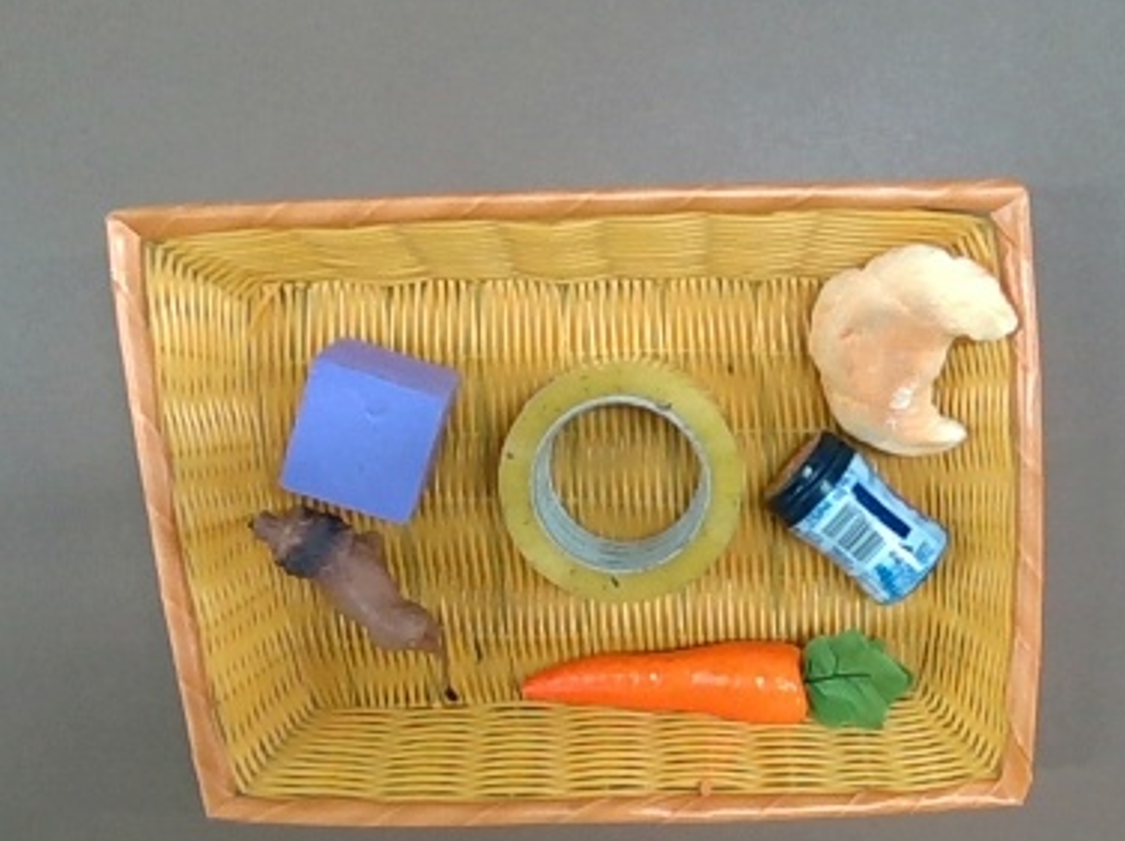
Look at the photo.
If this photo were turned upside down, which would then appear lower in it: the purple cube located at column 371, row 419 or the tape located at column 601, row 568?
the purple cube
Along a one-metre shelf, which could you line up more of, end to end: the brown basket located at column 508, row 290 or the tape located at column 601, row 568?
the tape
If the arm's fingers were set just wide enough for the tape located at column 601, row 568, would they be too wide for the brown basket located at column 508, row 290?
no
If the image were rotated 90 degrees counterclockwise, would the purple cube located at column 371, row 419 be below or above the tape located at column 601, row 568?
below
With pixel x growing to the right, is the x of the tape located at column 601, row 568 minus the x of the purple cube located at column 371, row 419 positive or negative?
positive
